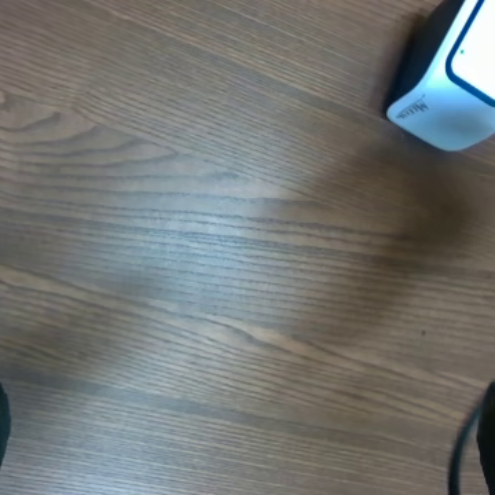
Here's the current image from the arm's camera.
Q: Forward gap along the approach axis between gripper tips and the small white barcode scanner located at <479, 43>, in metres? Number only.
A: 0.330
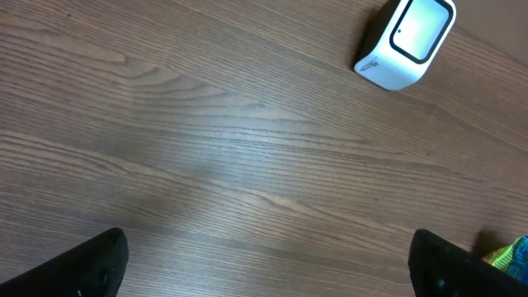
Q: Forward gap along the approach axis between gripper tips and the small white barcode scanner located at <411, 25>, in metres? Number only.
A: 0.331
